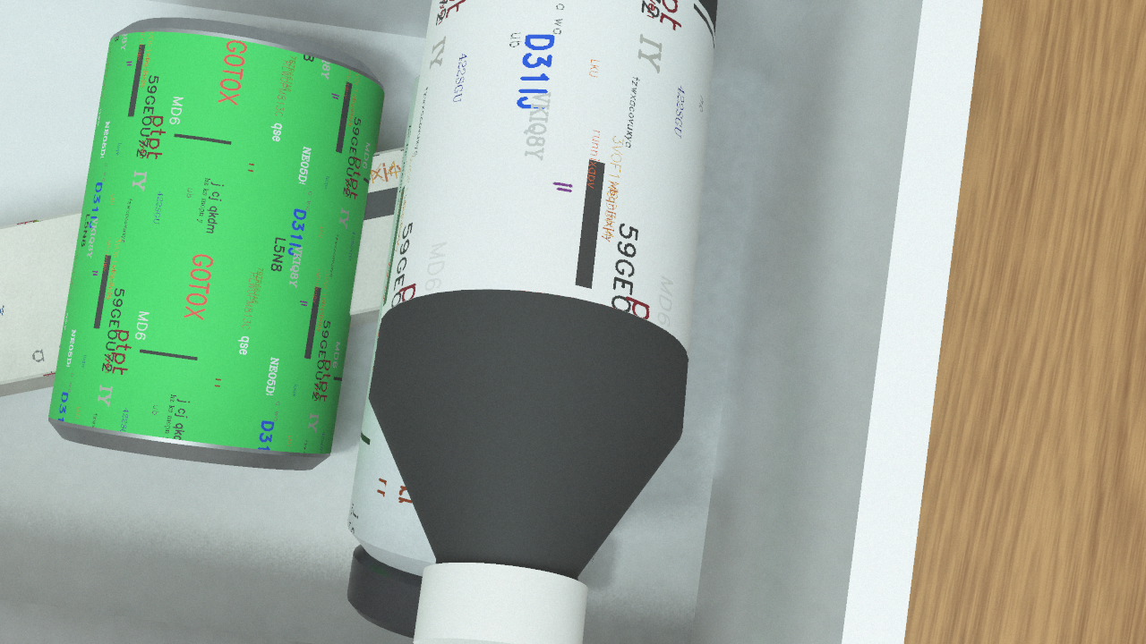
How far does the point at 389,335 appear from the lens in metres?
0.261

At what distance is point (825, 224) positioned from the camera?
0.903 feet

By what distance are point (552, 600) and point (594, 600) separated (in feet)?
0.580

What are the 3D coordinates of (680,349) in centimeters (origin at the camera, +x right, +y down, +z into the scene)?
(2.0, 0.5, 26.5)

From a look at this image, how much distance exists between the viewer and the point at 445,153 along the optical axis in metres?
0.266

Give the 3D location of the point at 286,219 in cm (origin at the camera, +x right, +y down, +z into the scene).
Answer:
(-7.2, -2.6, 36.2)

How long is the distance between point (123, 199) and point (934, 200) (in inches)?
8.78

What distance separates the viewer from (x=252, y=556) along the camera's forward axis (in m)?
0.423

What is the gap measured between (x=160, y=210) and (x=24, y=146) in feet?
0.331

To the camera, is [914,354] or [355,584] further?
[355,584]

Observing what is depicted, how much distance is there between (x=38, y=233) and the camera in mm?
391

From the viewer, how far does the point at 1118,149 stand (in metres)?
0.433

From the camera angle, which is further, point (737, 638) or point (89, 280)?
point (89, 280)

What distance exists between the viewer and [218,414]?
35.4 centimetres

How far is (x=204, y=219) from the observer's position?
0.355m

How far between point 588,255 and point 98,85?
23.8cm

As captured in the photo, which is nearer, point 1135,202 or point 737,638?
point 737,638

